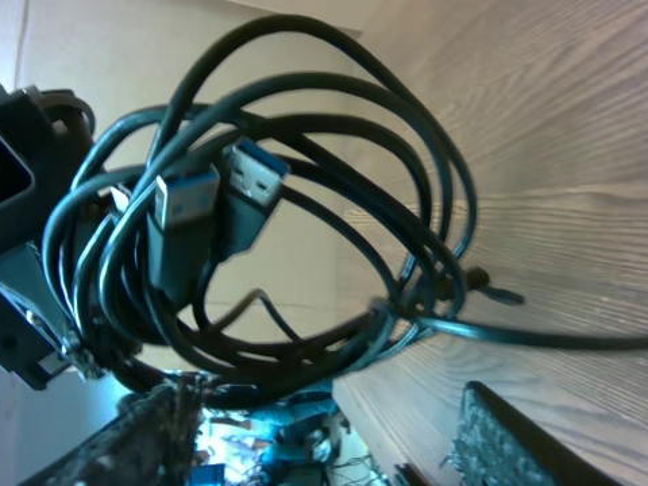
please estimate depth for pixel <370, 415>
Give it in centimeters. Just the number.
75.7
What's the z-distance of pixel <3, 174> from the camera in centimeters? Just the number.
18.1
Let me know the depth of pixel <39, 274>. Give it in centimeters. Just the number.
17.5
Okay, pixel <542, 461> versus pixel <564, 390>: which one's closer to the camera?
pixel <542, 461>
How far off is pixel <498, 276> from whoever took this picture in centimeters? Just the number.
43.3
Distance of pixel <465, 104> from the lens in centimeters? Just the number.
51.3
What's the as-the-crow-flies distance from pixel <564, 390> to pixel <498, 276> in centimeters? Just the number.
12.5
